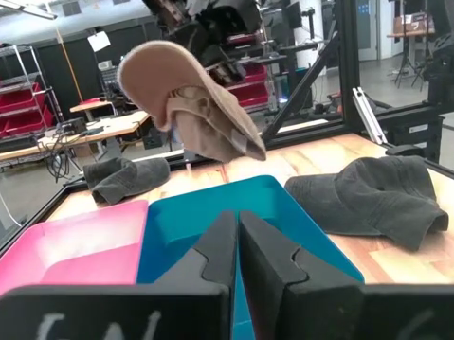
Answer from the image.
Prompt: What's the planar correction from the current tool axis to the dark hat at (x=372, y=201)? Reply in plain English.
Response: It's 19.4 cm to the right and 11.0 cm down.

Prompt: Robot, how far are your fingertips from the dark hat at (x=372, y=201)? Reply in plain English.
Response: 33.7 cm.

